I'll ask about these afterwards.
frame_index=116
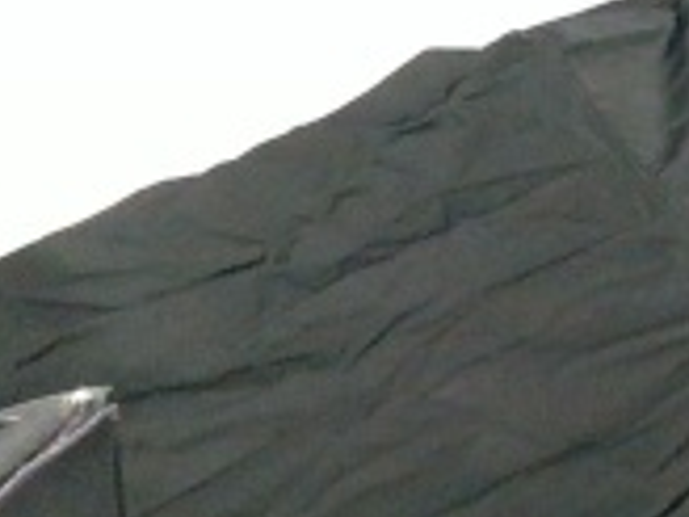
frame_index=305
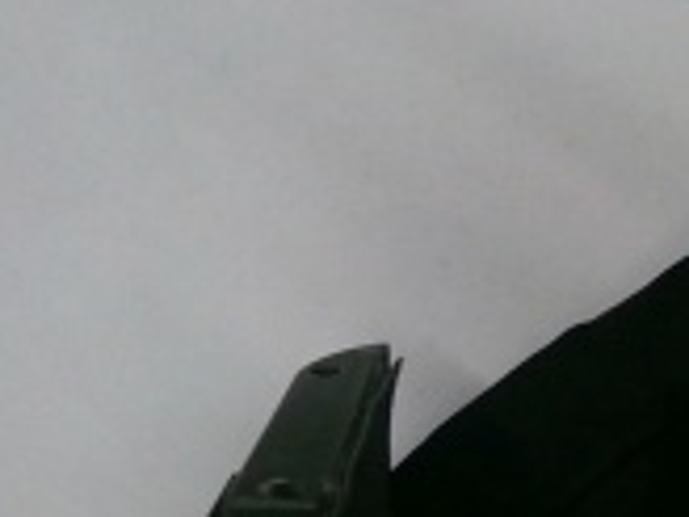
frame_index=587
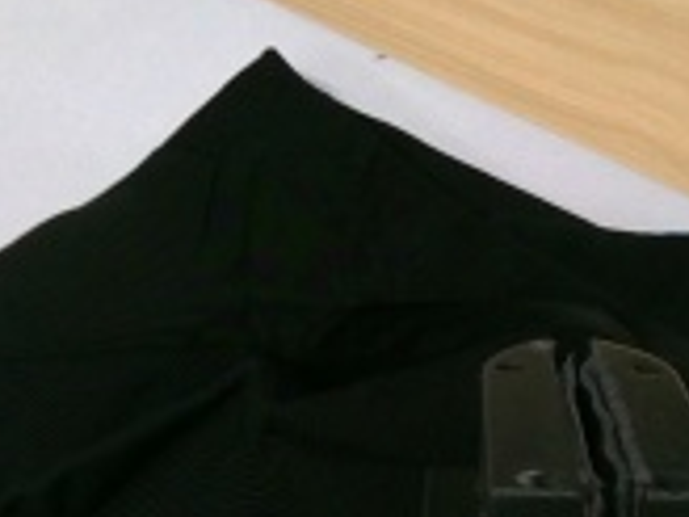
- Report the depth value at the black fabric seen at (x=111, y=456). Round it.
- 17 centimetres
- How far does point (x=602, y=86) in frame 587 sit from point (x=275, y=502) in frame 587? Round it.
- 16 centimetres
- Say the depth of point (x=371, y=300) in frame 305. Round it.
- 13 centimetres
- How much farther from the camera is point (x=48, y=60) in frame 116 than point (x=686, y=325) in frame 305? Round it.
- 29 centimetres
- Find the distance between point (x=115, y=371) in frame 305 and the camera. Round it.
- 13 centimetres
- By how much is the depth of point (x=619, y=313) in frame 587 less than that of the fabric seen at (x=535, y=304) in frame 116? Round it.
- 8 centimetres
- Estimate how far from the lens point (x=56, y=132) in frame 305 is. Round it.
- 16 centimetres
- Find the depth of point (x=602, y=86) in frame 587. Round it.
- 26 centimetres
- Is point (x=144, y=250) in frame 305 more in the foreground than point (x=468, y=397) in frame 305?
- no
